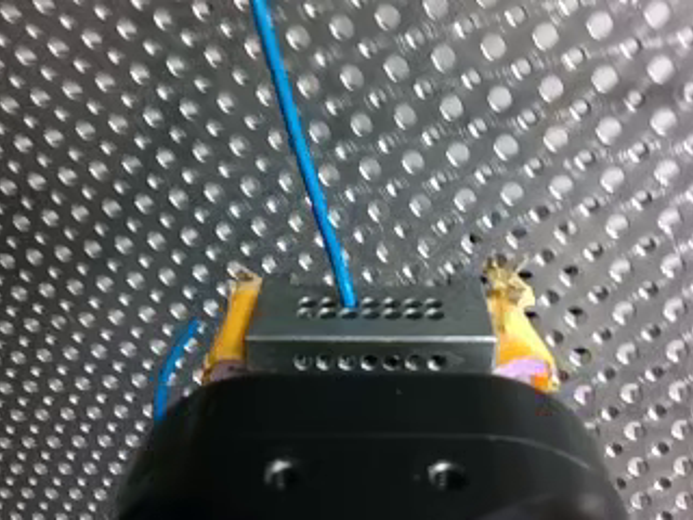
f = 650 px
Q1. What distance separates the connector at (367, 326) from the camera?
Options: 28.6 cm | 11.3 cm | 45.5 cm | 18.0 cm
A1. 11.3 cm

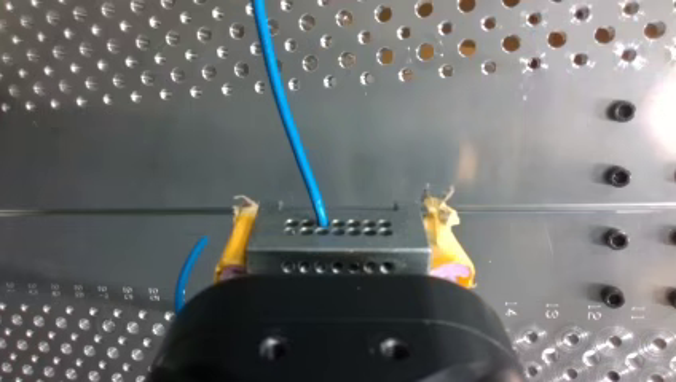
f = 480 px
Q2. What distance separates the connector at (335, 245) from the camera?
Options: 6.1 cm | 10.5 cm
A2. 10.5 cm

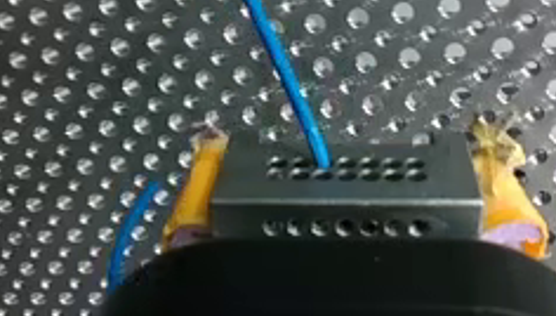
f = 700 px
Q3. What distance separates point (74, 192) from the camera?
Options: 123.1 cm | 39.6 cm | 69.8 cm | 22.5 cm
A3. 39.6 cm

